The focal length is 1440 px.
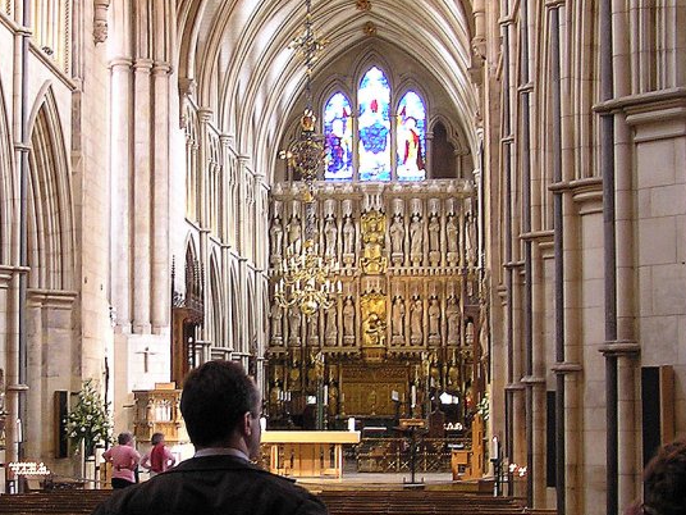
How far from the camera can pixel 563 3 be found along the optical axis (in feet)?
52.7

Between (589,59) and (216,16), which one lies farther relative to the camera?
(216,16)

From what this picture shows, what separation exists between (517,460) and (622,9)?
38.6 ft

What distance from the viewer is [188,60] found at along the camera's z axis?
38786mm

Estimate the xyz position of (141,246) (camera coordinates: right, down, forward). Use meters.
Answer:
(-4.78, -0.26, 33.94)

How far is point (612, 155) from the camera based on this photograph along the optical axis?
12393mm

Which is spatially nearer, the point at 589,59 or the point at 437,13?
the point at 589,59

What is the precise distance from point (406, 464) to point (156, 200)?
1107 cm

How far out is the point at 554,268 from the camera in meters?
16.4

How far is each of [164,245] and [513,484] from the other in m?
13.7

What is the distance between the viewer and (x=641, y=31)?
1241 cm

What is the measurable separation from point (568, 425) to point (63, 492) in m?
7.22

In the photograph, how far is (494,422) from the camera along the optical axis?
100.0 ft

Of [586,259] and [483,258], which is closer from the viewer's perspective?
[586,259]

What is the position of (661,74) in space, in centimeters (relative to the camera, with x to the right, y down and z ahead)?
(263, -152, 1236)

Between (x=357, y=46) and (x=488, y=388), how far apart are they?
23989 mm

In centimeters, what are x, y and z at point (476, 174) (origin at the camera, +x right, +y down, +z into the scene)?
(462, -287, 5095)

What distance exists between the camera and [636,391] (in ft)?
41.2

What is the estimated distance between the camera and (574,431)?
15.4 m

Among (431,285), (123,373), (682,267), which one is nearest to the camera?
(682,267)

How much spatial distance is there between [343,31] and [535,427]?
1381 inches

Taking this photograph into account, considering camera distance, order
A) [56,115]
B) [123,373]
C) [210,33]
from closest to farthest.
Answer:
1. [56,115]
2. [123,373]
3. [210,33]

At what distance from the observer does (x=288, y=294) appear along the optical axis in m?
50.9
